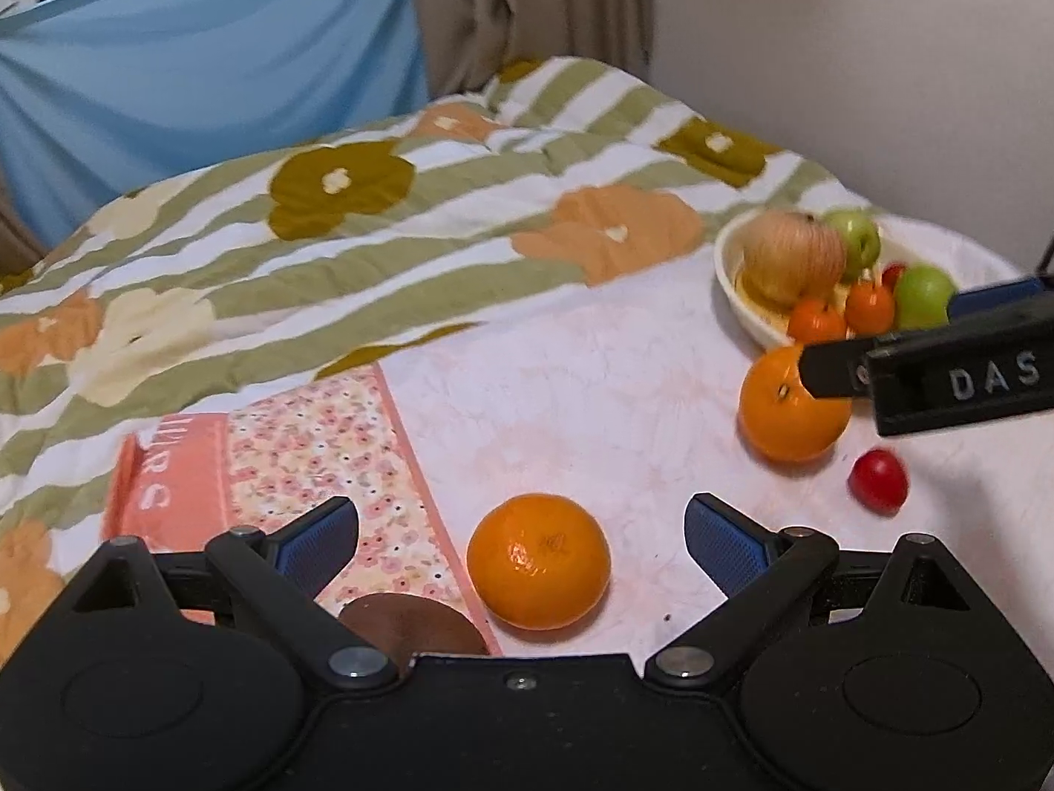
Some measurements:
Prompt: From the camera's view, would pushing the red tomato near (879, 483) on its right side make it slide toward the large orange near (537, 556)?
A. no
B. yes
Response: B

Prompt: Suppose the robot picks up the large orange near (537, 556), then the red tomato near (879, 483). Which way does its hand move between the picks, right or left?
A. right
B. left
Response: A

